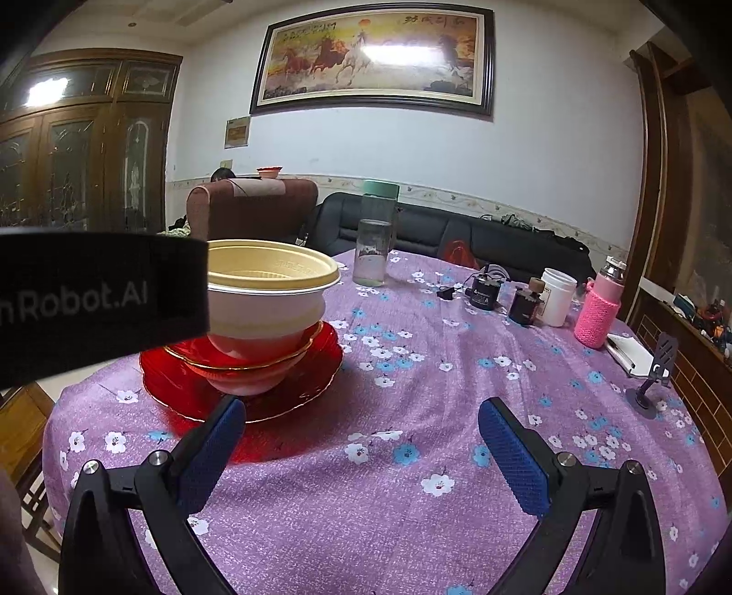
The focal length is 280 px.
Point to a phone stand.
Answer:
(654,375)

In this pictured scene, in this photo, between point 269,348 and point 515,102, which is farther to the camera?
point 515,102

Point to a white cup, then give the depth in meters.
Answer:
[555, 297], 0.473 meters

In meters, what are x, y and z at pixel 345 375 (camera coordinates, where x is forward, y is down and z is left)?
(0.304, 0.065, 0.018)

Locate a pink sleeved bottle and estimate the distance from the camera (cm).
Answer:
(596, 311), 40.3 cm

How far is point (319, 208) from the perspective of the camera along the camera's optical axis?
1732mm

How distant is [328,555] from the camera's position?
12.9cm

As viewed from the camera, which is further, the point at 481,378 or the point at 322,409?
the point at 481,378

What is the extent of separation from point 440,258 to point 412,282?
38.12 inches

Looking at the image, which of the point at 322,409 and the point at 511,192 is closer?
the point at 322,409

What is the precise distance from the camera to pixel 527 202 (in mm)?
1464

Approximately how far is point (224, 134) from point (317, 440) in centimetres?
282.0

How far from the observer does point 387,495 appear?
6.99 inches

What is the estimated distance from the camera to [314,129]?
174.8 cm

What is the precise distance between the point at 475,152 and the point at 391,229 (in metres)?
1.440

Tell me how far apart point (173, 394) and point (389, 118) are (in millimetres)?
1978

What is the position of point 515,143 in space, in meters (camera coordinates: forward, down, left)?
(1.334, -1.092, -0.975)

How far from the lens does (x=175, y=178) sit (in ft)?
7.843

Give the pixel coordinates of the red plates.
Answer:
[293,389]

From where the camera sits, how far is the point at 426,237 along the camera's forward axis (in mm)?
1548

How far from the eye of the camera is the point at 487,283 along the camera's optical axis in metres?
0.514

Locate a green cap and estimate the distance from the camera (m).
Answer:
(380, 188), 0.476 m
